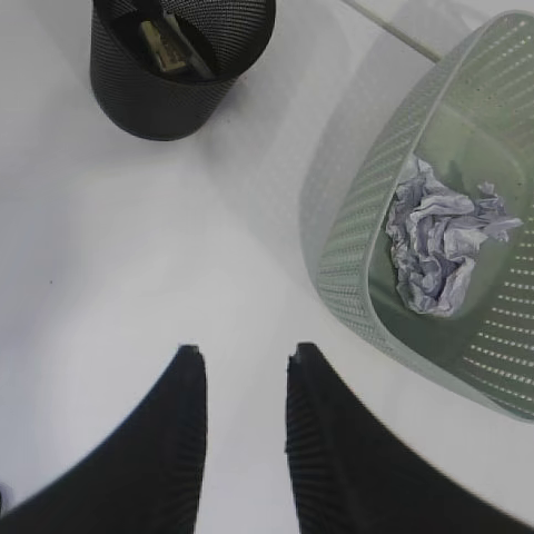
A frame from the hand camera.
Input: Can you see if the basket at (x=498, y=114) is left of the fingertips? Answer in JSON.
Output: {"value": false}
